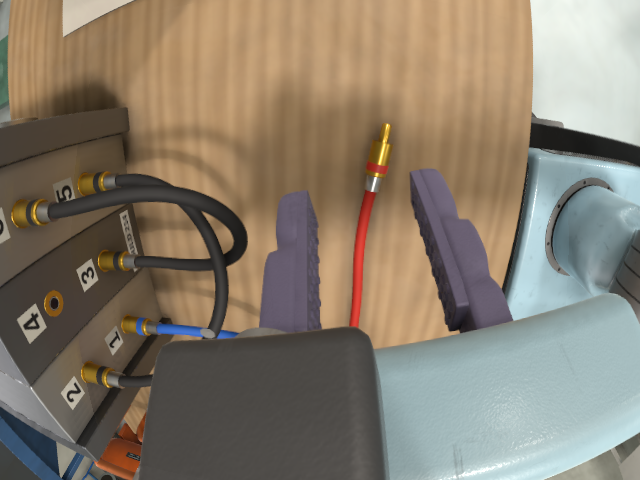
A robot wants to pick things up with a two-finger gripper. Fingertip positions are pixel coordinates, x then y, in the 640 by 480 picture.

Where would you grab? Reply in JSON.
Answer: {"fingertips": [[343, 234], [377, 238]]}

